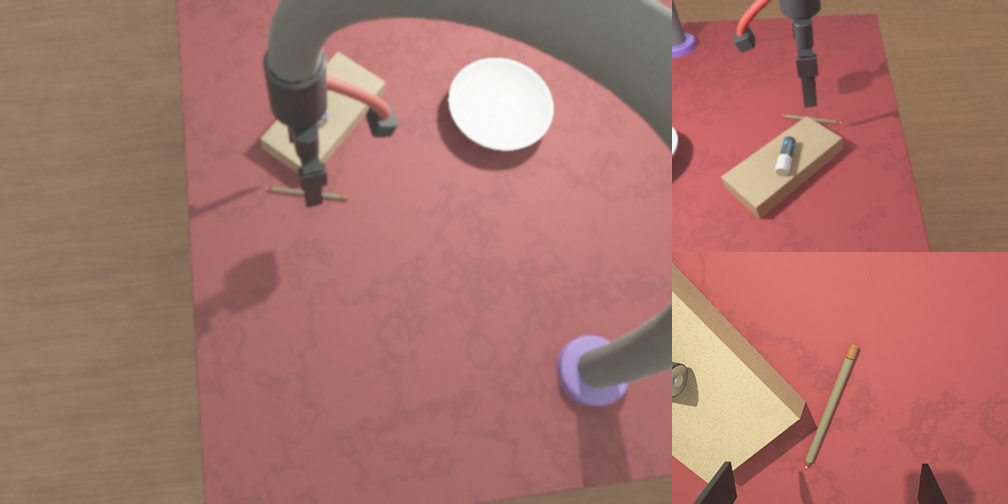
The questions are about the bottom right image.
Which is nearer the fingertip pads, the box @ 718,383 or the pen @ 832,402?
The pen is the nearer one.
